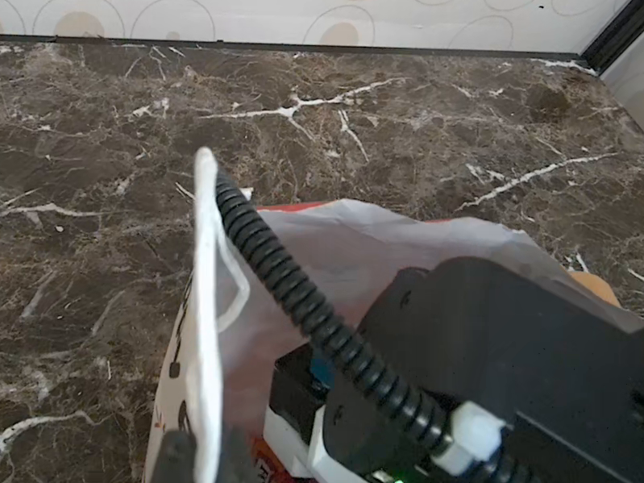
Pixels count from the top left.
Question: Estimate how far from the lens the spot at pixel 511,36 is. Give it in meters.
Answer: 0.825 m

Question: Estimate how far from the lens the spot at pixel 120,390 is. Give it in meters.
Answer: 0.385 m

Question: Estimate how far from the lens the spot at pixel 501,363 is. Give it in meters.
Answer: 0.136 m

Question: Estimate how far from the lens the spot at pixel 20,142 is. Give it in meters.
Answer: 0.442 m

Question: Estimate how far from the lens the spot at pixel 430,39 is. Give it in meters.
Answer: 0.773 m

